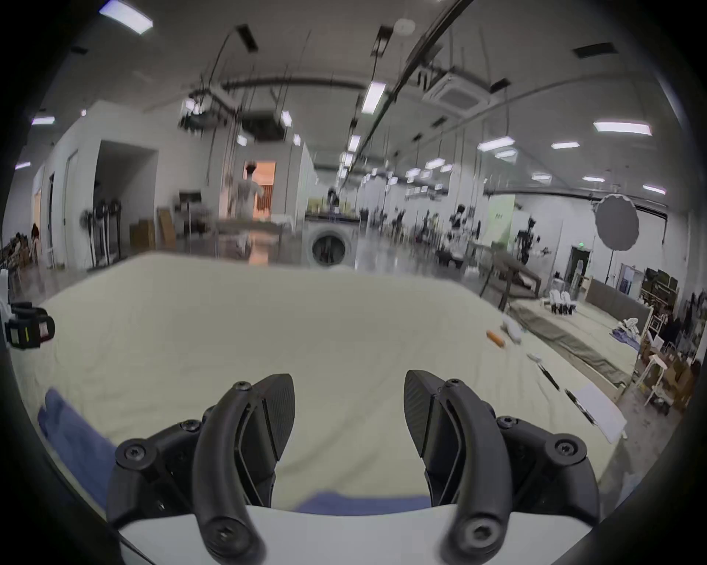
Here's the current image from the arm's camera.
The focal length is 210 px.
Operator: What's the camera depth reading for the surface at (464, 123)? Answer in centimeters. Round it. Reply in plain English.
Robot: Maybe 447 cm.
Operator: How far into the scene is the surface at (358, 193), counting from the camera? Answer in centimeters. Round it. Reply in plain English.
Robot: The camera is 761 cm from the surface at (358, 193).
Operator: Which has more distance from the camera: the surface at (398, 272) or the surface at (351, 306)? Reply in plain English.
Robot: The surface at (398, 272) is farther.
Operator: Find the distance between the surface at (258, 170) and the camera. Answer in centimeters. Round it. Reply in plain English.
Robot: It's 591 cm away.
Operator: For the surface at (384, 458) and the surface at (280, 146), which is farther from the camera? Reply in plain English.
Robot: It's the surface at (280, 146).
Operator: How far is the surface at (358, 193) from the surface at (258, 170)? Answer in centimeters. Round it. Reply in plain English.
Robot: Best guess: 381 cm.
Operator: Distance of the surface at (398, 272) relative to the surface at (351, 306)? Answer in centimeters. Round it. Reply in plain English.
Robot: They're about 308 cm apart.
